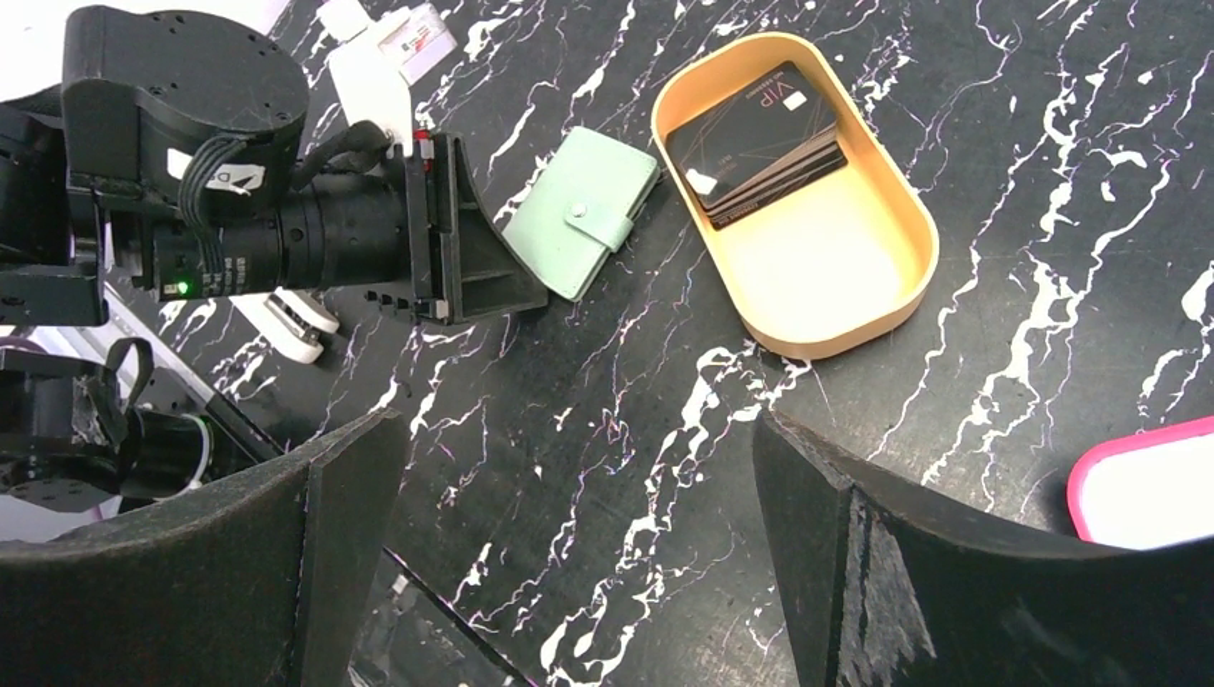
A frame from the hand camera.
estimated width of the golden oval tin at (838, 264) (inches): 4
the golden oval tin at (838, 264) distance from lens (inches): 14
